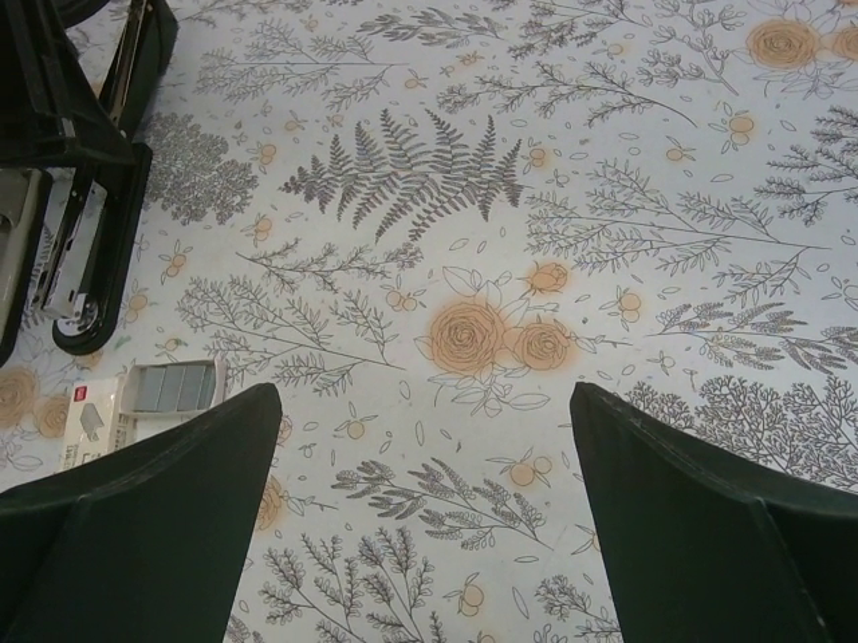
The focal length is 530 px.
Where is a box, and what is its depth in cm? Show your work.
Pixel: (99, 429)
Edge pixels: (66, 426), (131, 418)
Span in the image = sqrt((131 - 66)^2 + (426 - 418)^2) = 65 px
Real span: about 3.5 cm
Depth = focal length * real span / span in the image = 530 * 3.5 / 65 = 28.5 cm
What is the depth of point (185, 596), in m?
0.093
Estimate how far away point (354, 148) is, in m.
0.348
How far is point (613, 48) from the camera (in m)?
0.338
